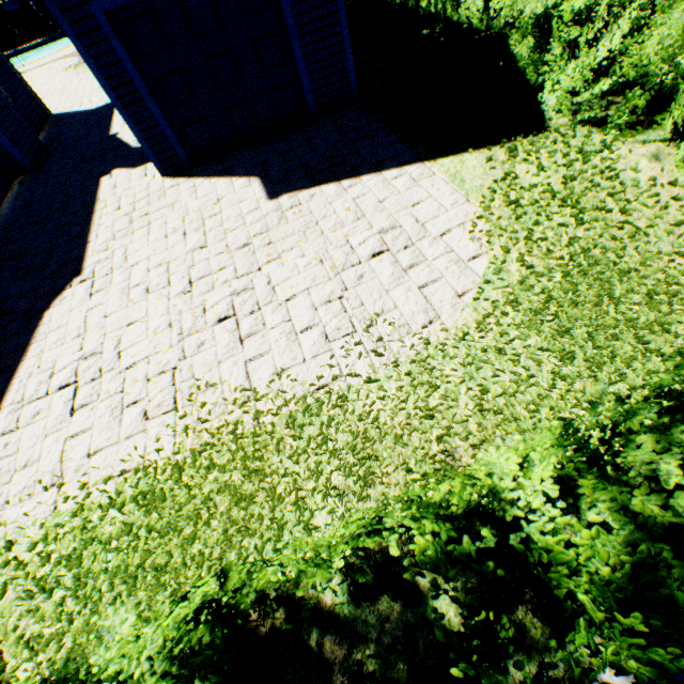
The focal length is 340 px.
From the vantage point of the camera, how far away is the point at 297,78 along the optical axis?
7867 mm

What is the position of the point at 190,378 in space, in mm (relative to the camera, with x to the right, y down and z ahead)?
(-2030, 495, 4590)

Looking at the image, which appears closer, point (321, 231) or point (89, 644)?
point (89, 644)

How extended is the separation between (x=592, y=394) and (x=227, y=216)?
653 centimetres

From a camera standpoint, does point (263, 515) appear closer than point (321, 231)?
Yes

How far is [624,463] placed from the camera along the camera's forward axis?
9.08ft

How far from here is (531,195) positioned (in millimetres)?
5102

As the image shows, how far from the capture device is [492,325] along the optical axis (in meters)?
4.06

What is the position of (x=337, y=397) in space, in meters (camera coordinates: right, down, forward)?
(-0.06, 0.63, 3.92)

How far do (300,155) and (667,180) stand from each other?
20.9ft

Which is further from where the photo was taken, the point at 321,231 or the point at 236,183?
the point at 236,183

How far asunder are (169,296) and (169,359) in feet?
4.44

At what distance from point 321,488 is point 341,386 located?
1153mm

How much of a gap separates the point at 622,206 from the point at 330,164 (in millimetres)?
5024

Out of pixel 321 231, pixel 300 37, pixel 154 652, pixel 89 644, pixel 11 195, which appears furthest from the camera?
pixel 11 195

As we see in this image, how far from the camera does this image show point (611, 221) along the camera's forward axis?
457cm

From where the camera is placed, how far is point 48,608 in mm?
3262

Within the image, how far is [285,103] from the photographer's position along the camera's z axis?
8.14 m

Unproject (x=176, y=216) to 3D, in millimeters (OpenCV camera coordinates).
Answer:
(-3461, -2632, 7168)

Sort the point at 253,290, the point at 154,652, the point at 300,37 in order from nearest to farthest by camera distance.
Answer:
the point at 154,652, the point at 253,290, the point at 300,37

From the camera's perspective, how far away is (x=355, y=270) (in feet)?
16.7

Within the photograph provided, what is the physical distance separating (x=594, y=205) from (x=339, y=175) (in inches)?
168

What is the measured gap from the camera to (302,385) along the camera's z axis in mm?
4090
